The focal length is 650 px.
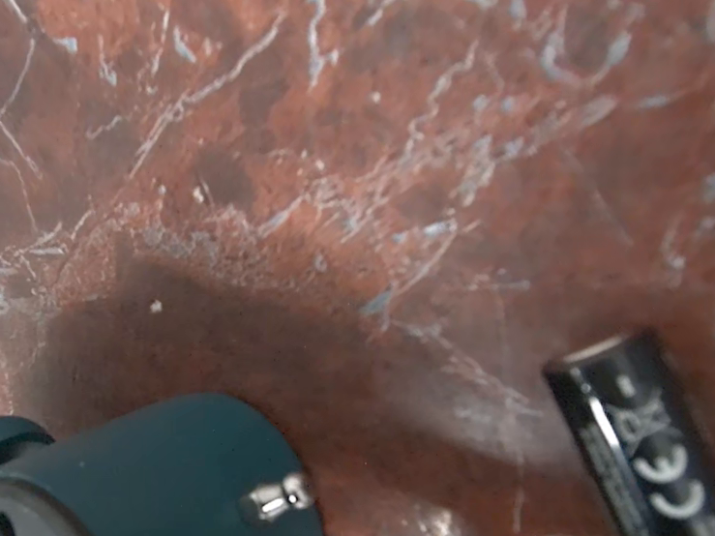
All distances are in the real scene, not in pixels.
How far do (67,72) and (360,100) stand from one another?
7.0cm

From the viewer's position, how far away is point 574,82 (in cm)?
10.1

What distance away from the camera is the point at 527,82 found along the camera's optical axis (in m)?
0.103

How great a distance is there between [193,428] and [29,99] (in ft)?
0.283

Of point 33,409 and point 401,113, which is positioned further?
point 33,409

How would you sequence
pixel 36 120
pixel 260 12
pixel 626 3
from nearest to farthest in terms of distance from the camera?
1. pixel 626 3
2. pixel 260 12
3. pixel 36 120

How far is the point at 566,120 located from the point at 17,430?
114 millimetres

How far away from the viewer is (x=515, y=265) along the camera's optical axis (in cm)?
10.6

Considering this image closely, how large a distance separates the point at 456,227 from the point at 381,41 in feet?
0.096

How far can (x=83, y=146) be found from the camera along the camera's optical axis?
0.140 metres

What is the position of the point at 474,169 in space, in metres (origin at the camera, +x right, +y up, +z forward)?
(0.015, 0.013, 0.107)

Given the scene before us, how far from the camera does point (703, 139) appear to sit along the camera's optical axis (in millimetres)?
96

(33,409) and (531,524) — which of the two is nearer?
(531,524)

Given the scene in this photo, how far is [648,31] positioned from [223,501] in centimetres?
8.3

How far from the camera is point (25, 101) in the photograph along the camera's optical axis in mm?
146

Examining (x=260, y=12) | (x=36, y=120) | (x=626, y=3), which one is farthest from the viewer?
(x=36, y=120)

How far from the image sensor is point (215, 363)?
0.132 metres

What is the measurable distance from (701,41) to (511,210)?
2.7 cm

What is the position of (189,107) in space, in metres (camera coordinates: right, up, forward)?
(-0.033, 0.029, 0.127)

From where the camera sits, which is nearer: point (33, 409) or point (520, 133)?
point (520, 133)

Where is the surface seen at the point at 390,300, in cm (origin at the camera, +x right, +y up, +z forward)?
(0.4, -0.6, 11.4)

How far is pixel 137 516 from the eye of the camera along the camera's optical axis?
0.293 ft

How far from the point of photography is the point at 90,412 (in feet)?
0.495
